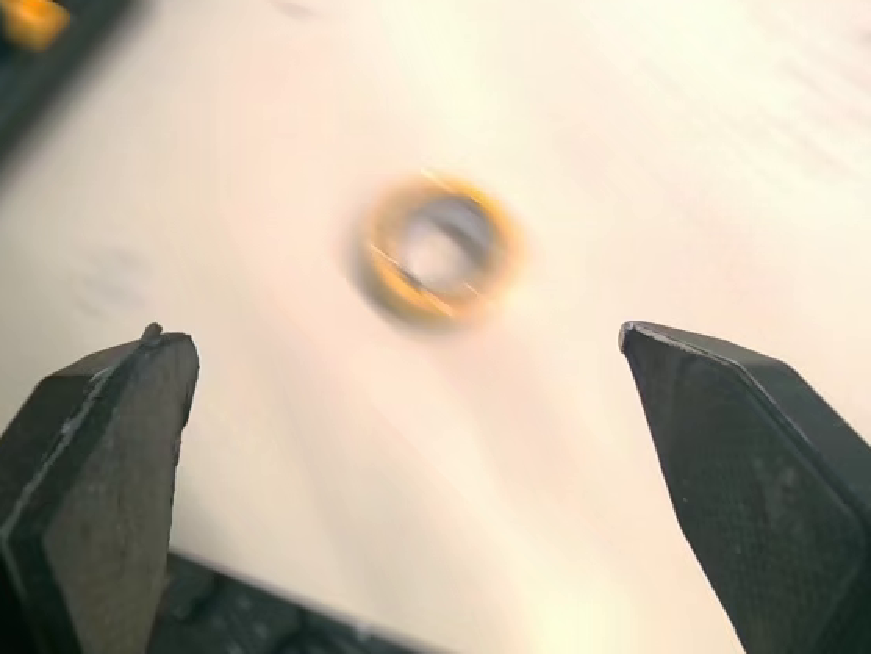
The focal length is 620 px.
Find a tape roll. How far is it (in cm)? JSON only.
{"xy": [444, 207], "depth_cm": 21.6}
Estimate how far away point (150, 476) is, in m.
0.08
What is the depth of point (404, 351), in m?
0.20
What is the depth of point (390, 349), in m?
0.20
